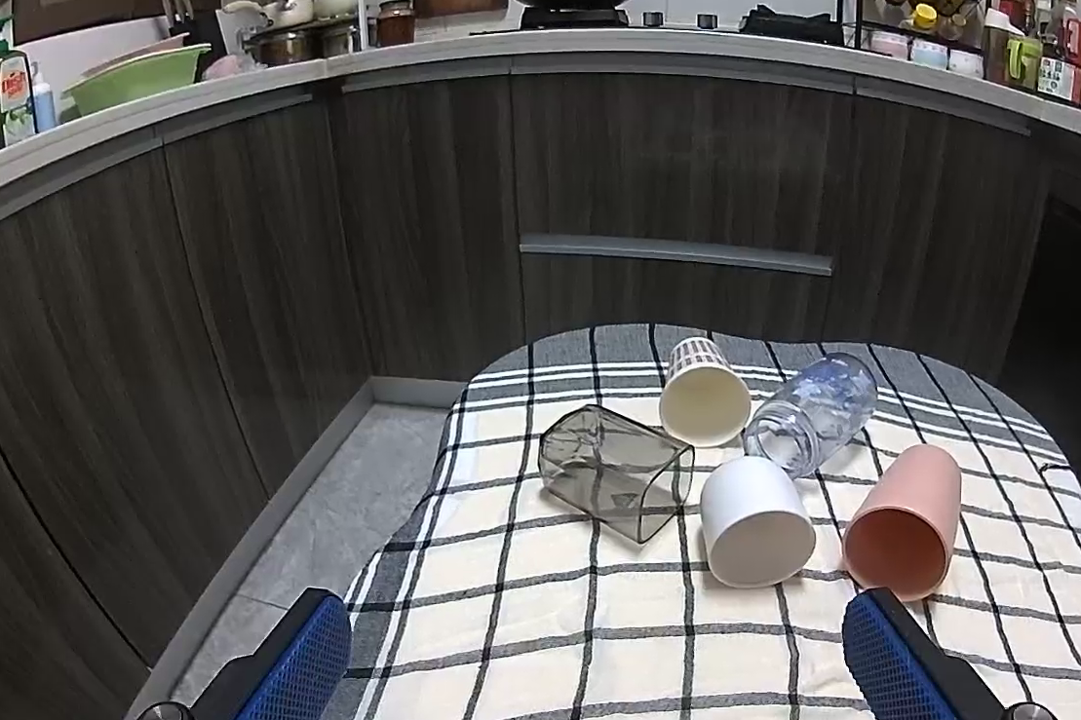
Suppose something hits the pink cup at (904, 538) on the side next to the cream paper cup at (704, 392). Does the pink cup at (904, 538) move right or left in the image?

right

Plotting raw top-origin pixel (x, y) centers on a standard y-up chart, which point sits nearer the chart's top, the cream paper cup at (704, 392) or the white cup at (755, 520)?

the white cup

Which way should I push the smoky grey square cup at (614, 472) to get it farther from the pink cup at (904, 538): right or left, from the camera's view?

left

